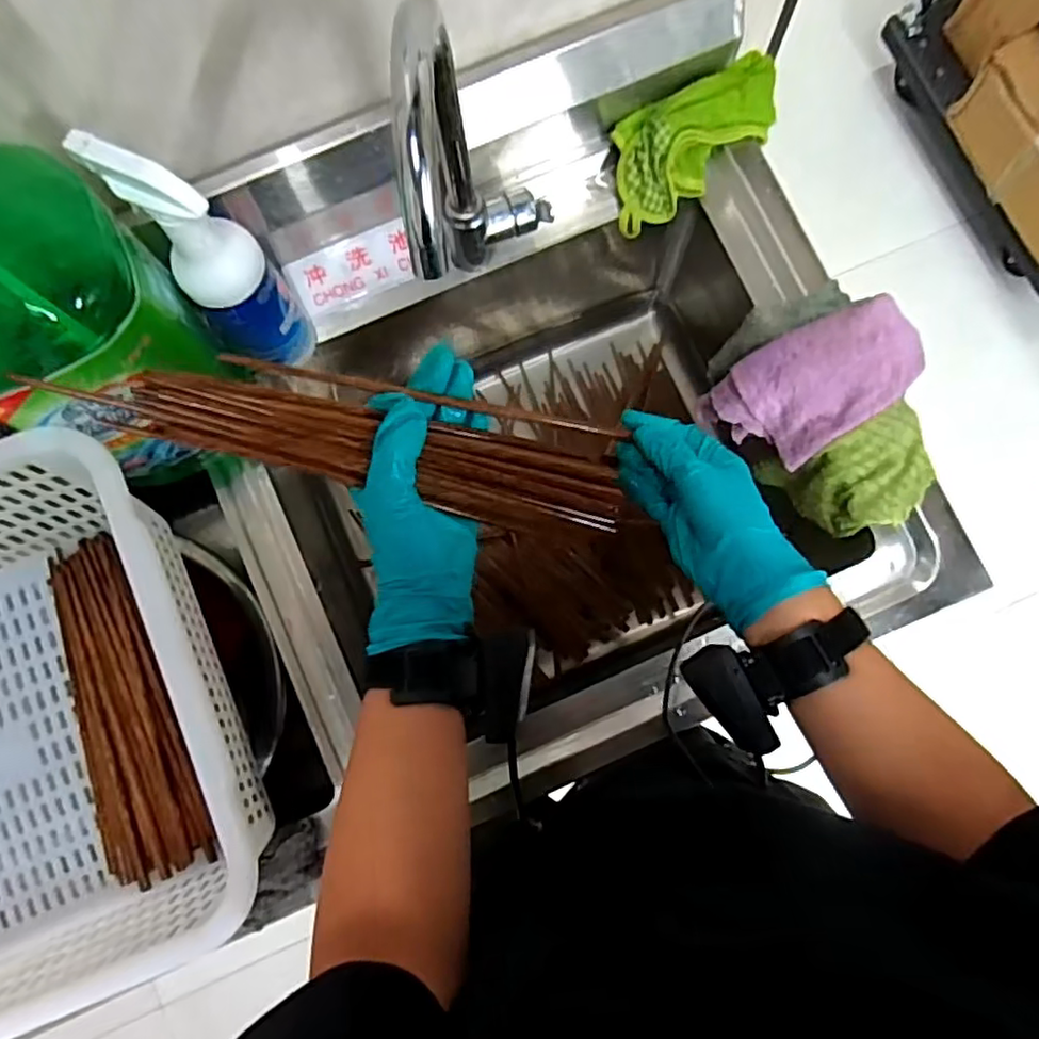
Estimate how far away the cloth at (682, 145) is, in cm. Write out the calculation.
Edges: (770, 57), (625, 236)
Actual size ≈ 22.8 cm
Size in the image = √((770 − 625)² + (236 − 57)²) = 230 px
Focal length ≈ 680 px
Depth = focal length × actual size / size in the image = 680 × 22.8 / 230 = 67.4 cm
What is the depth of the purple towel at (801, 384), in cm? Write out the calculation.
Edges: (732, 440), (909, 320)
Actual size ≈ 21.4 cm
Size in the image = √((909 − 732)² + (440 − 320)²) = 214 px
Depth = focal length × actual size / size in the image = 680 × 21.4 / 214 = 68.0 cm
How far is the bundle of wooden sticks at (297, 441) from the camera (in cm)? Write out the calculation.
Edges: (19, 384), (619, 482)
Actual size ≈ 36.7 cm
Size in the image = √((619 − 19)² + (482 − 384)²) = 608 px
Depth = focal length × actual size / size in the image = 680 × 36.7 / 608 = 41.0 cm
